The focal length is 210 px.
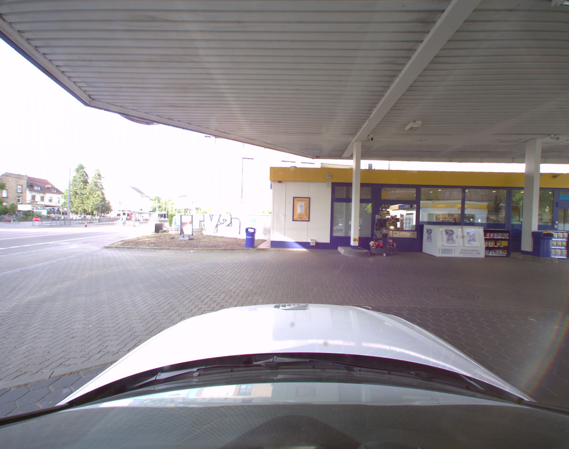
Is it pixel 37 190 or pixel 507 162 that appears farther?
pixel 37 190

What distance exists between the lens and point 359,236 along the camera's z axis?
9.32 metres

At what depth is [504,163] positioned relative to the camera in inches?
413

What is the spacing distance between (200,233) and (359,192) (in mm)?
14543

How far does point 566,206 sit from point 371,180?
8.22 m

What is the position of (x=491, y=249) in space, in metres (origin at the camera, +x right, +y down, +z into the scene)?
(8.53, 1.08, 8.95)

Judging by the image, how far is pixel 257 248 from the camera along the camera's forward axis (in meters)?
9.35

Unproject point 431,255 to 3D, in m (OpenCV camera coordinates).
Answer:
(5.64, 1.27, 8.42)

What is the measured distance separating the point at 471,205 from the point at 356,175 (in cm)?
1034

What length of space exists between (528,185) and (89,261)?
55.9ft

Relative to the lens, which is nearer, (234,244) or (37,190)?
(234,244)

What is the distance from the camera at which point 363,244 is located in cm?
930

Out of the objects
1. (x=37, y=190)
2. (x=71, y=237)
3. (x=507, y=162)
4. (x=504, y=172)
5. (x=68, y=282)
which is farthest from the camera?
(x=37, y=190)

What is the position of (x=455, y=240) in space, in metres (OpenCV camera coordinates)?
(6.45, 0.65, 8.24)

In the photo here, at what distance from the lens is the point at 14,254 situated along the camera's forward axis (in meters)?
9.50

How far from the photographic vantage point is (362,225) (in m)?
9.34

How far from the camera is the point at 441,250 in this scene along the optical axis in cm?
826

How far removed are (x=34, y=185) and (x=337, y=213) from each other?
95.7 meters

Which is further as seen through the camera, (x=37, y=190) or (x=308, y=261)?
(x=37, y=190)

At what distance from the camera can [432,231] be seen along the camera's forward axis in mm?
8573

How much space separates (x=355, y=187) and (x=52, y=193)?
98.5m

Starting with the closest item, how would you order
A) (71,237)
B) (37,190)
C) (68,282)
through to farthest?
(68,282)
(71,237)
(37,190)

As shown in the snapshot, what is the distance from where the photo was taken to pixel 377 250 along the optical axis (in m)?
8.12
